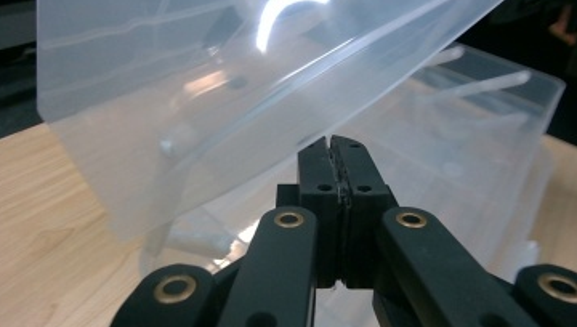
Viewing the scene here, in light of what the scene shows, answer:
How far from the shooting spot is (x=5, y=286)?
11.46 inches

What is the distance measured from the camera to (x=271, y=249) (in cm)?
6.9

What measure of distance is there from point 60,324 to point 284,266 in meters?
0.291

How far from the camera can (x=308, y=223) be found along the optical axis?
0.077 metres

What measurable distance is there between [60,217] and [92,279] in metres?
0.086

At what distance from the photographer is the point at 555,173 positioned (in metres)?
0.448

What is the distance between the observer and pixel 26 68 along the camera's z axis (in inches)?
68.83

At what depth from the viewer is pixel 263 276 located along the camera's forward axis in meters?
0.061

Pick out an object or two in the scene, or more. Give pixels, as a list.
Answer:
- see-through lid (226, 82)

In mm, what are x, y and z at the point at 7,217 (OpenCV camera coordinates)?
(-269, 52, 341)

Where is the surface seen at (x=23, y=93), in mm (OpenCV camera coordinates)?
(-1180, -310, 1597)

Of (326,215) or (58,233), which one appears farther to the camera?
(58,233)

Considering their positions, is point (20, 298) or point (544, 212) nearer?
point (20, 298)

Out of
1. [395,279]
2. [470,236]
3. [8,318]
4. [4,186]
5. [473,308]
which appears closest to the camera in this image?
[473,308]

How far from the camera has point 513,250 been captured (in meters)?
0.346

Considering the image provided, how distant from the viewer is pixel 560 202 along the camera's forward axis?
0.408 metres

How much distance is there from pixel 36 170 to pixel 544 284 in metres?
0.460
